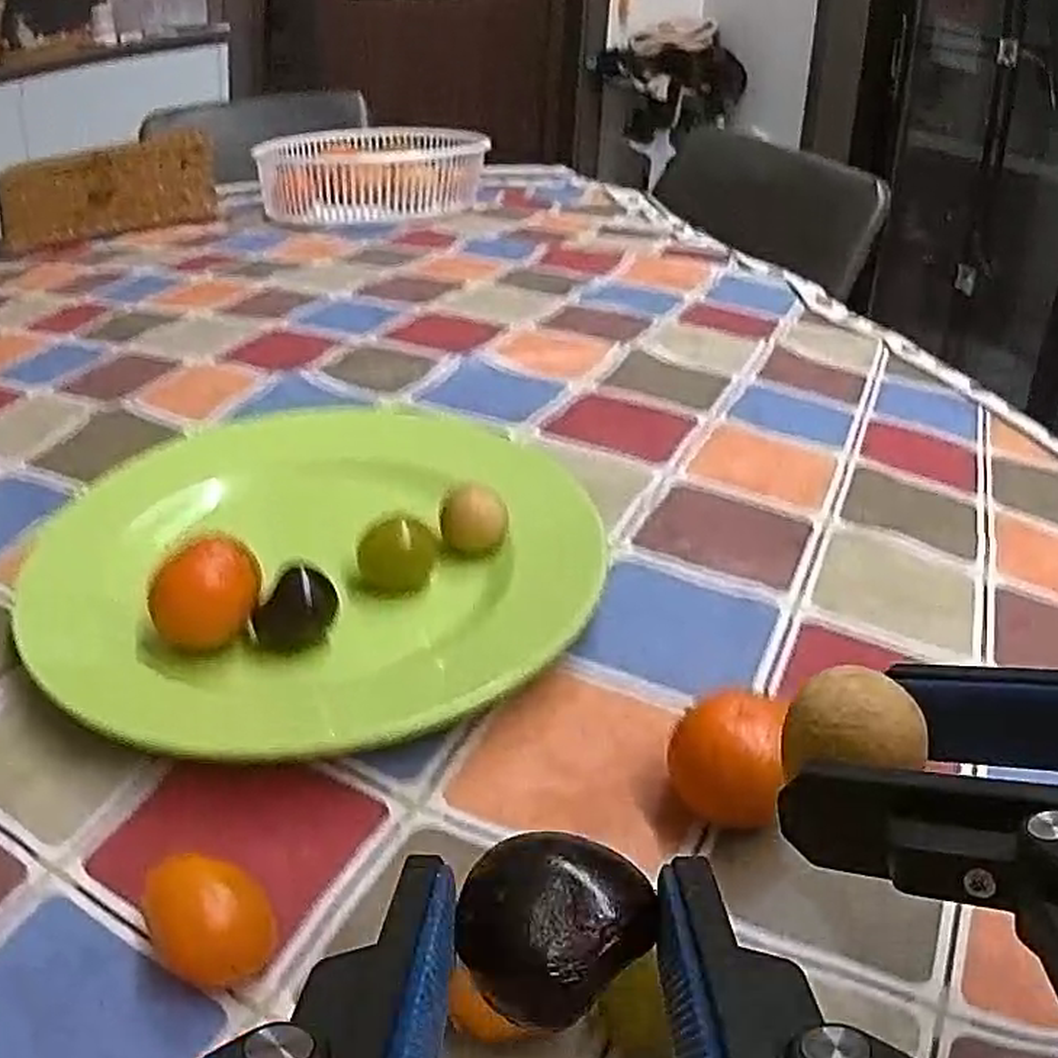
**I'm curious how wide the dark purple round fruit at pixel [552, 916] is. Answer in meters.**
0.027

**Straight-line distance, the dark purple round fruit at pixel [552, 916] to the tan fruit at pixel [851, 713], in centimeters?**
6.8

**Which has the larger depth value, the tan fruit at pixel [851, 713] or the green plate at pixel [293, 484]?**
green plate

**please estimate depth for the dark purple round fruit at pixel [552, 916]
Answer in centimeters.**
11.5

